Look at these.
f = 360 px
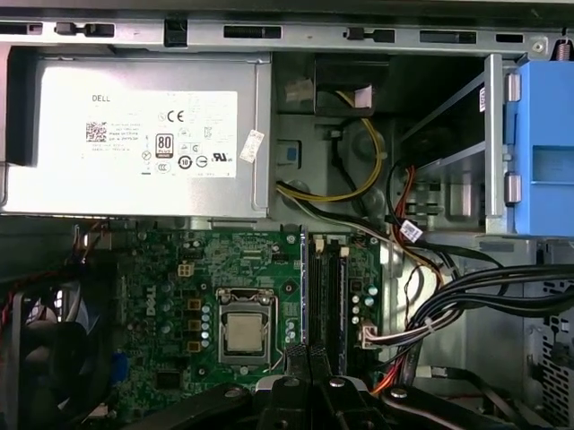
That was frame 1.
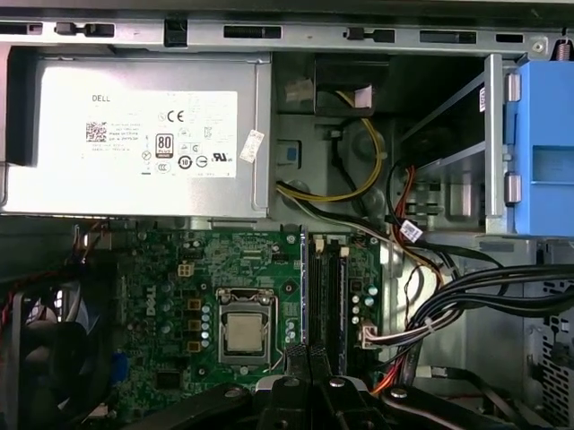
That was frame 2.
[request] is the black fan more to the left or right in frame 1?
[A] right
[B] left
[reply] B
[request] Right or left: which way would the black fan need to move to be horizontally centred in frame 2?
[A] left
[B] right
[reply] B
